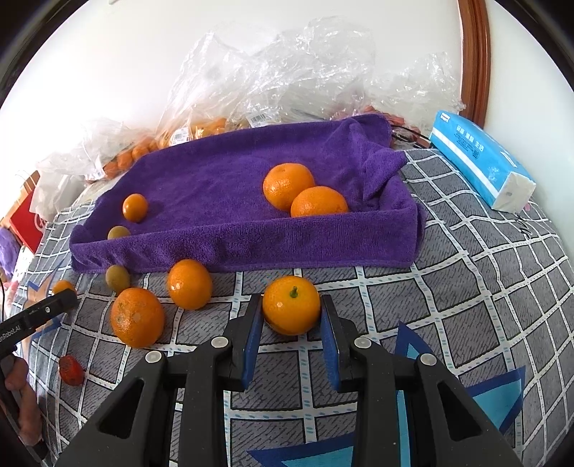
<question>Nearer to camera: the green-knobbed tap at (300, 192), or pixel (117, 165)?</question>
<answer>There isn't a green-knobbed tap in this view.</answer>
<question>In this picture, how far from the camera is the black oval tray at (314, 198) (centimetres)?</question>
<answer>I don't see any black oval tray in this image.</answer>
<question>Is it pixel (390, 286) or the purple towel at (222, 187) that's closer to the camera?</question>
<answer>Pixel (390, 286) is the nearer one.</answer>
<question>Is pixel (187, 111) at a shallower depth than pixel (172, 330)?</question>
<answer>no</answer>
